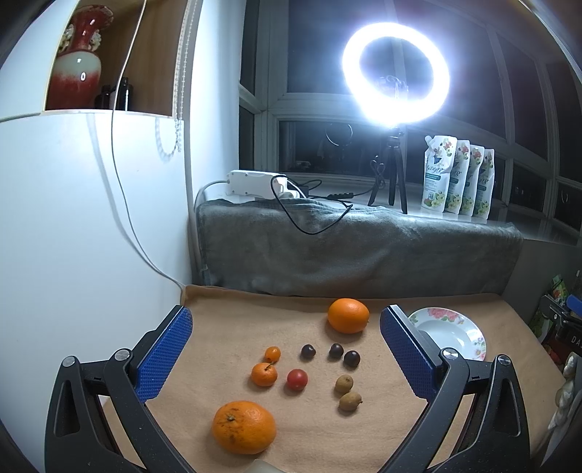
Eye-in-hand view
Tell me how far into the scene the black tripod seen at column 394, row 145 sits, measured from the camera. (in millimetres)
I'd estimate 456 millimetres.
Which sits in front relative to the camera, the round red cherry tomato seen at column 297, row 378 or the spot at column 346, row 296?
The round red cherry tomato seen at column 297, row 378.
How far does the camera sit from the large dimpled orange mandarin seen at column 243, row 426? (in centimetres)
The camera is 17.6 centimetres from the large dimpled orange mandarin seen at column 243, row 426.
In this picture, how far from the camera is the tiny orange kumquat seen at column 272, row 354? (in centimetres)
Approximately 32.3 centimetres.
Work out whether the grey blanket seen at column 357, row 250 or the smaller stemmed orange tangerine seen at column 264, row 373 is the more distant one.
The grey blanket lies farther out.
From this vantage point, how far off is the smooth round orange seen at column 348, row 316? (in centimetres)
I'd say 36.4 centimetres.
